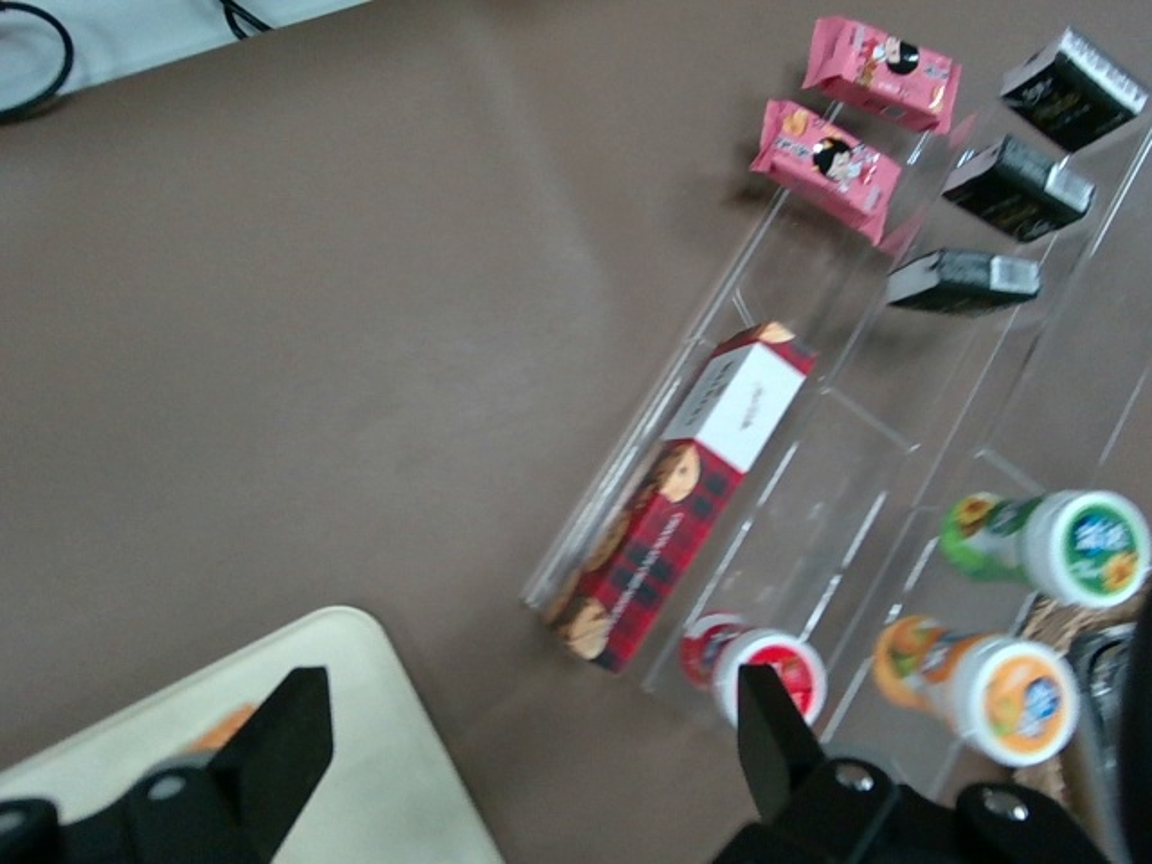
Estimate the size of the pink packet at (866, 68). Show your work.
Actual size ≈ 11.7 cm
Edge pixels: (813, 47), (953, 102)
Size in pixels = √((953 - 813)² + (102 - 47)²) = 150 px
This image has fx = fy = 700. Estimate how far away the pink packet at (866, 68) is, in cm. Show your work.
Distance from the camera = focal length · actual size / size in pixels = 700 · 11.7 / 150 = 54.6 cm
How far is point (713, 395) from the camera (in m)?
0.45
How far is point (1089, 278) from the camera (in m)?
0.61
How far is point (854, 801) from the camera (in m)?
0.09
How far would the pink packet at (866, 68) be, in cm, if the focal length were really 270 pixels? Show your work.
Distance from the camera = focal length · actual size / size in pixels = 270 · 11.7 / 150 = 21.1 cm
